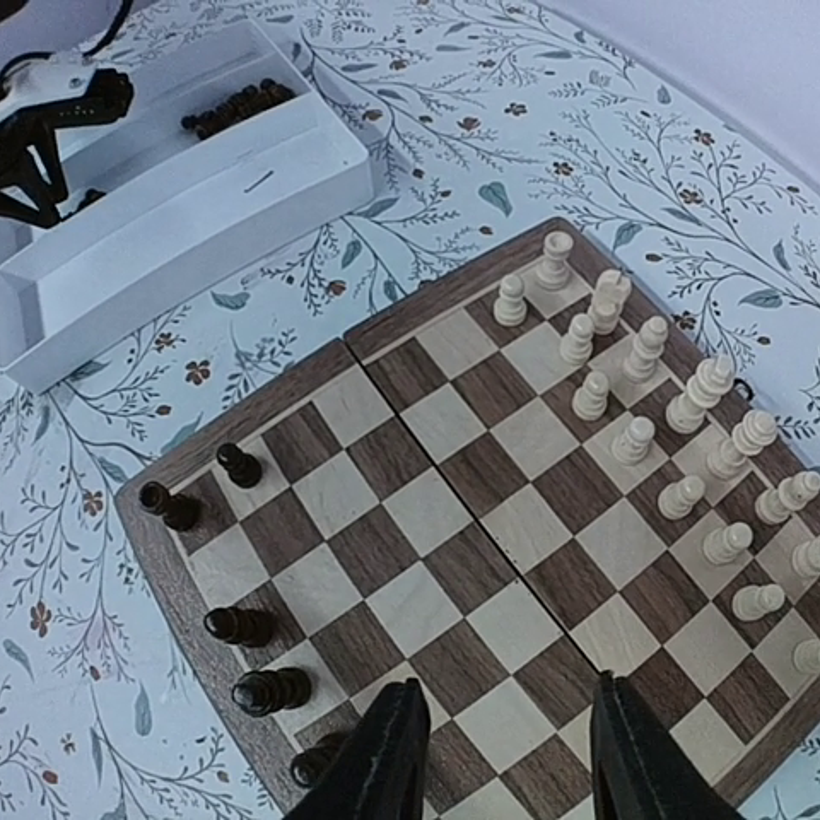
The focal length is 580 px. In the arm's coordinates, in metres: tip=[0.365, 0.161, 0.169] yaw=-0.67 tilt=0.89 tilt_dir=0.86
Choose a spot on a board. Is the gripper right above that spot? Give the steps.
Board: at (448, 530)
Going straight down, the gripper lands at: (490, 682)
Error right in the image ~ -0.017 m
Error up in the image ~ 0.065 m
Image right, in the arm's axes = (cos(yaw), sin(yaw)) = (cos(-0.67), sin(-0.67)) = (0.784, -0.621)
Image up, in the arm's axes = (-sin(yaw), cos(yaw)) = (0.621, 0.784)
Move = error right * image right + error up * image up = -0.017 * (0.784, -0.621) + 0.065 * (0.621, 0.784) = (0.027, 0.062) m
New position = tip + move = (0.365, 0.161) + (0.027, 0.062) = (0.392, 0.223) m
Length of the move = sqrt(0.027**2 + 0.062**2) = 0.068 m
Lined up (within 0.02 m)? 0.068 >= 0.02, so no
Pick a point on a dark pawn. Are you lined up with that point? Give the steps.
Dark pawn: at (178, 511)
Going straight down, the gripper lands at: (490, 682)
Error right in the image ~ -0.136 m
Error up in the image ~ 0.066 m
Image right, in the arm's axes = (cos(yaw), sin(yaw)) = (cos(-0.67), sin(-0.67)) = (0.784, -0.621)
Image up, in the arm's axes = (-sin(yaw), cos(yaw)) = (0.621, 0.784)
Move = error right * image right + error up * image up = -0.136 * (0.784, -0.621) + 0.066 * (0.621, 0.784) = (-0.066, 0.136) m
New position = tip + move = (0.365, 0.161) + (-0.066, 0.136) = (0.299, 0.297) m
Length of the move = sqrt((-0.066)**2 + 0.136**2) = 0.151 m
Lined up (within 0.02 m)? 0.151 >= 0.02, so no
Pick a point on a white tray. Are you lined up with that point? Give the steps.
White tray: at (193, 209)
Going straight down, the gripper lands at: (490, 682)
Error right in the image ~ -0.201 m
Error up in the image ~ 0.284 m
Image right, in the arm's axes = (cos(yaw), sin(yaw)) = (cos(-0.67), sin(-0.67)) = (0.784, -0.621)
Image up, in the arm's axes = (-sin(yaw), cos(yaw)) = (0.621, 0.784)
Move = error right * image right + error up * image up = -0.201 * (0.784, -0.621) + 0.284 * (0.621, 0.784) = (0.019, 0.347) m
New position = tip + move = (0.365, 0.161) + (0.019, 0.347) = (0.384, 0.508) m
Length of the move = sqrt(0.019**2 + 0.347**2) = 0.348 m
Lined up (within 0.02 m)? 0.348 >= 0.02, so no
